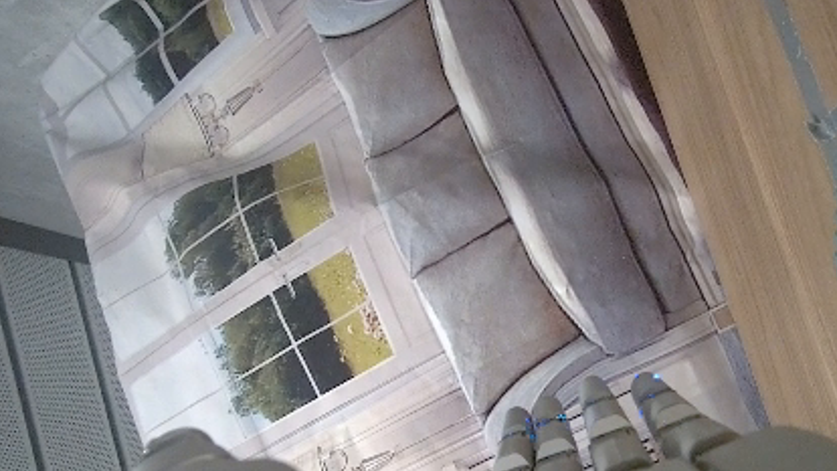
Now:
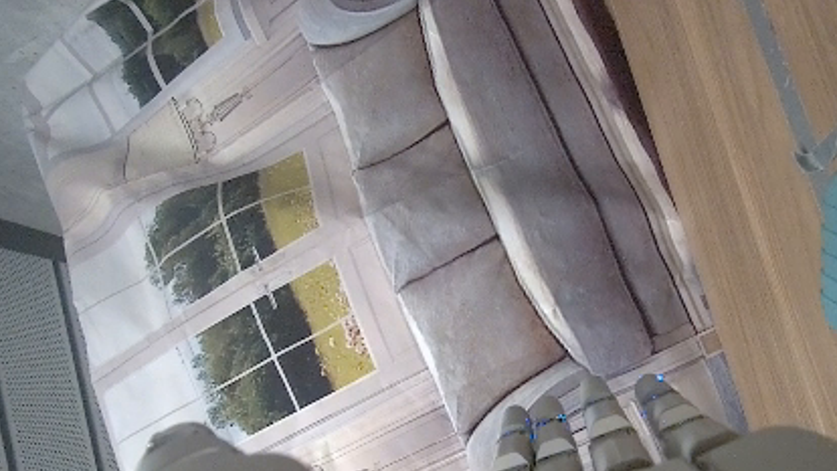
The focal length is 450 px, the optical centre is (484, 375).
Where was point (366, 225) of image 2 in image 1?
[381, 213]
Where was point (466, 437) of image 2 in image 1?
[483, 418]
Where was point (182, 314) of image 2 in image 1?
[204, 306]
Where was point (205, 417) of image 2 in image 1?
[229, 406]
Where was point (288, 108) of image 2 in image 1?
[299, 99]
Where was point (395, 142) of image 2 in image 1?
[405, 130]
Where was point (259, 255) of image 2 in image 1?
[277, 246]
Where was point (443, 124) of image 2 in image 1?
[453, 110]
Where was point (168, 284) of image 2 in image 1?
[189, 277]
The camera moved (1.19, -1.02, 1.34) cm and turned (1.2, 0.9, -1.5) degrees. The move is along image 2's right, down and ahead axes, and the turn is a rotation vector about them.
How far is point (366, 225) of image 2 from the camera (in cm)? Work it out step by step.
Same point in image 1: (381, 213)
Lens distortion: small, but non-square pixels can throw off triangulation
Depth by eye ≈ 60.0 cm
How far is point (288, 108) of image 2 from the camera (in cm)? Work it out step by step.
Same point in image 1: (299, 99)
Lens distortion: small, but non-square pixels can throw off triangulation
Depth by eye ≈ 67.9 cm
